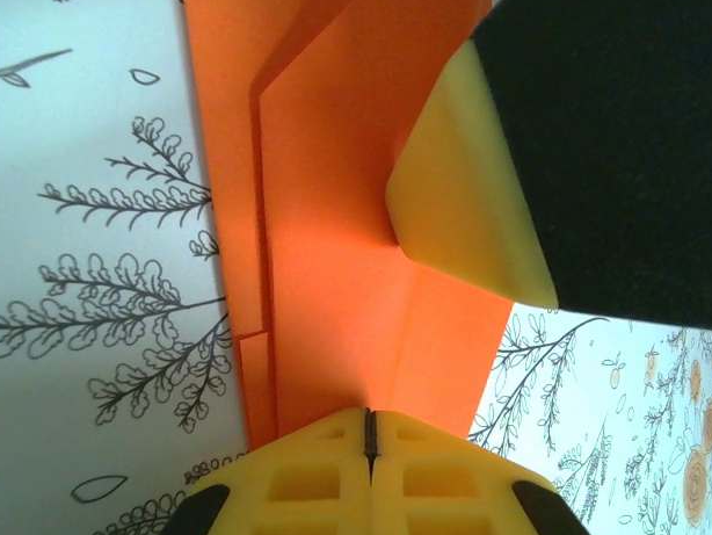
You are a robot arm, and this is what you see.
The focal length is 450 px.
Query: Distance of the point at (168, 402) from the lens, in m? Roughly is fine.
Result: About 0.07 m from the camera.
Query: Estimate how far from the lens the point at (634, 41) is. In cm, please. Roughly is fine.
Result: Looks like 5 cm.
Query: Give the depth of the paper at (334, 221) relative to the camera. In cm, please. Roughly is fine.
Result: Its depth is about 9 cm.
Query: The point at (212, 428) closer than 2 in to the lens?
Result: no
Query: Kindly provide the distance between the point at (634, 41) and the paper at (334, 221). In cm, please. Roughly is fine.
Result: approx 6 cm
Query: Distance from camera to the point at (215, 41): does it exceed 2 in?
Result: yes
